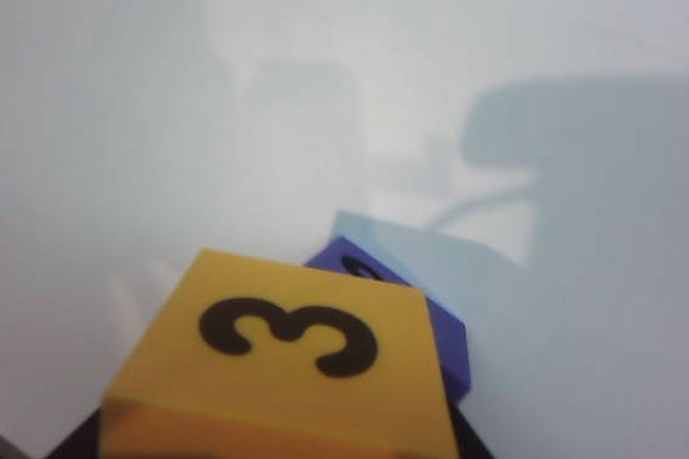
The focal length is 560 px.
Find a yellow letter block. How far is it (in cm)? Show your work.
Position in the image: (276, 372)
Edges: (123, 366), (438, 366)
Span in pixels = 438 - 123 = 315 px
True span ≈ 5.1 cm
Distance = focal length · true span / span in pixels = 560 · 5.1 / 315 = 9.1 cm
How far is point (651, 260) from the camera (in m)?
0.167
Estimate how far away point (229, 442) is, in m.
0.075
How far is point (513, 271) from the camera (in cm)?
17.5
